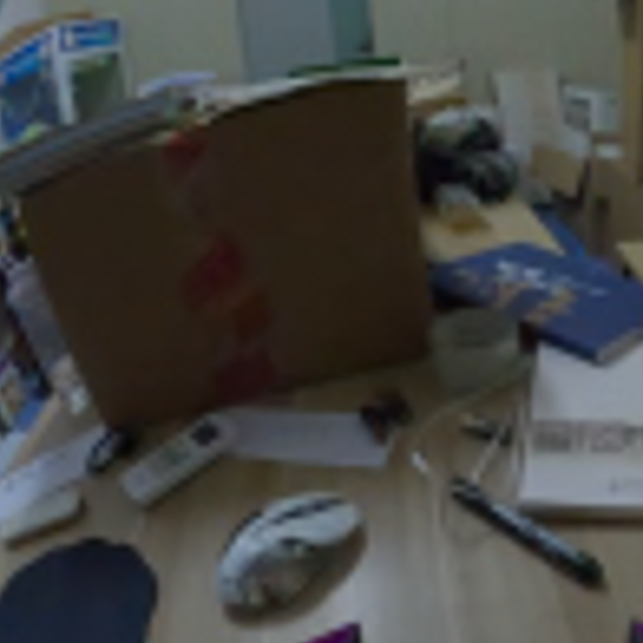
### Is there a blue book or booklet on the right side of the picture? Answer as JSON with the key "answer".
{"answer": "yes"}

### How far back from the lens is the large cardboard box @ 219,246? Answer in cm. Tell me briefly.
Roughly 57.1 centimetres.

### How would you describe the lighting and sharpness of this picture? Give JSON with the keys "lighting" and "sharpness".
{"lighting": "dim", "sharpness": "blurry"}

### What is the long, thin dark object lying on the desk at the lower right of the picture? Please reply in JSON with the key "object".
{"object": "pen"}

